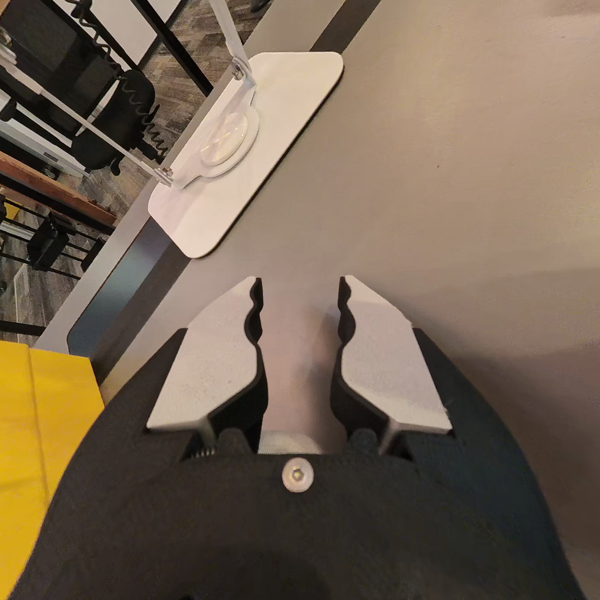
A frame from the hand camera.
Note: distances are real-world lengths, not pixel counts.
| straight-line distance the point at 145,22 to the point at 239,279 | 455 centimetres |
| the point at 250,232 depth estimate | 21 centimetres |
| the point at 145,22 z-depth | 292 centimetres |
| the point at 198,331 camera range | 9 centimetres |
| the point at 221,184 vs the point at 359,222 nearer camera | the point at 359,222 |
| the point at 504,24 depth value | 16 centimetres |
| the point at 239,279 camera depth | 20 centimetres |
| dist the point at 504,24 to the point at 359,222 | 15 centimetres |
